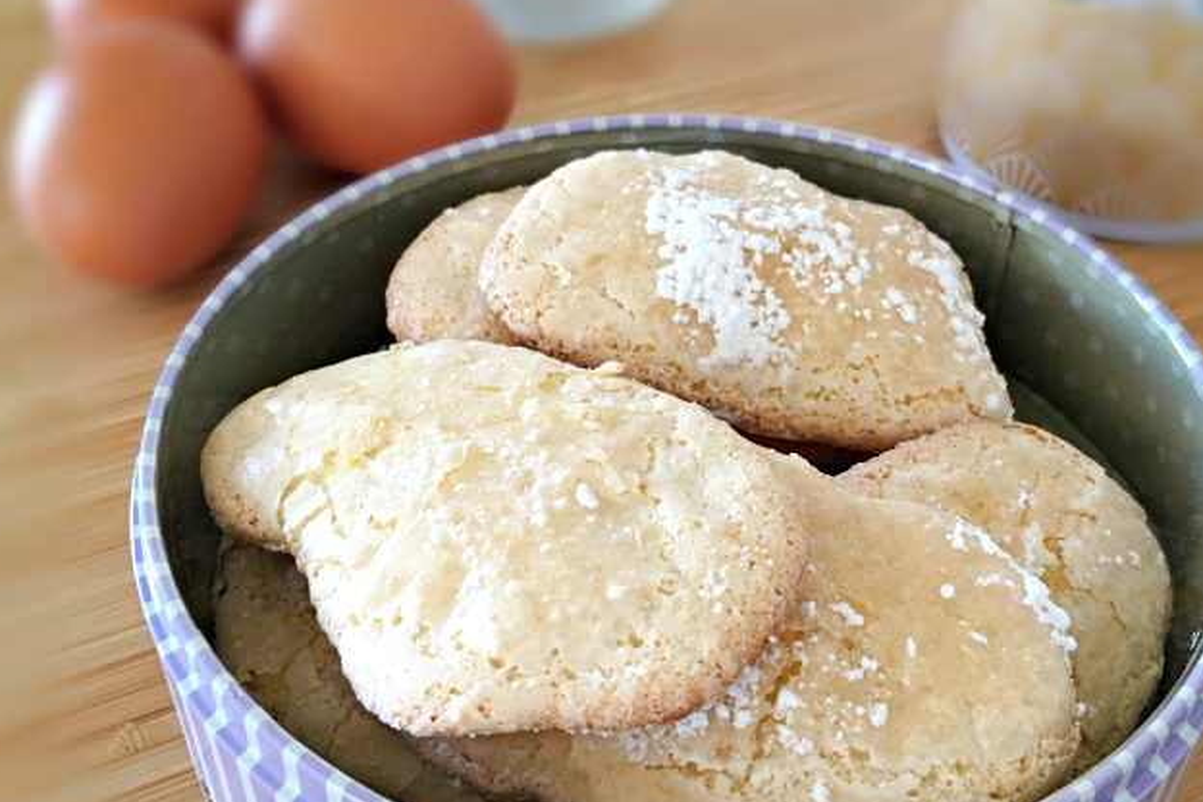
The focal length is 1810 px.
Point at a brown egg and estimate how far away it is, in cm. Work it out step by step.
Location: (374, 60)
Edge pixels: (240, 24), (513, 99)
Apparent size = sqrt((513 - 240)^2 + (99 - 24)^2) = 283 px
Actual size ≈ 6.4 cm
Distance from the camera = focal length * actual size / apparent size = 1810 * 6.4 / 283 = 40.9 cm
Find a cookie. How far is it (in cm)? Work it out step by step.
Location: (831, 714)
Edge pixels: (490, 789), (1063, 621)
Apparent size = sqrt((1063 - 490)^2 + (789 - 621)^2) = 597 px
Actual size ≈ 8.4 cm
Distance from the camera = focal length * actual size / apparent size = 1810 * 8.4 / 597 = 25.5 cm
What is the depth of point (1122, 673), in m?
0.285
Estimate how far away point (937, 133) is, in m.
0.438
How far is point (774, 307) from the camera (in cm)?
30.4
